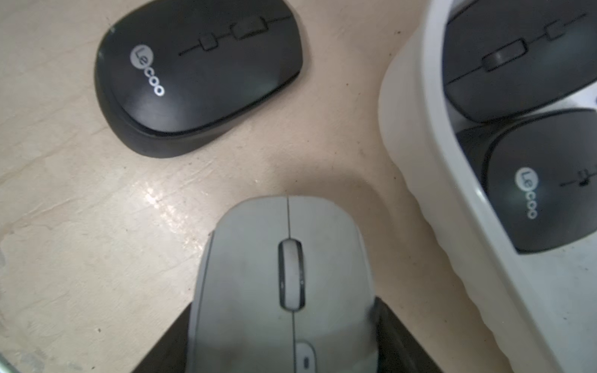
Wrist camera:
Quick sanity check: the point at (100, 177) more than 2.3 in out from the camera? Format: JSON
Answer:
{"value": true}
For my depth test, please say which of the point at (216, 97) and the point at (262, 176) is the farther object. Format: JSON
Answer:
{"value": "point at (262, 176)"}
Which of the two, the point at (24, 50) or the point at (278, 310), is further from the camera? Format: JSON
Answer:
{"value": "point at (24, 50)"}
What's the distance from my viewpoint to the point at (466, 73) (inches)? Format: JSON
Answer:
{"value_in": 4.8}
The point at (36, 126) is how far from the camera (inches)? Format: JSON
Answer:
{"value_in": 4.9}
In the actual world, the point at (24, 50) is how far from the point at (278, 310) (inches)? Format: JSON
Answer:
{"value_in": 6.8}
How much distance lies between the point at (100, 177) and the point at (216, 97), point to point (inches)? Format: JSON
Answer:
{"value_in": 3.1}
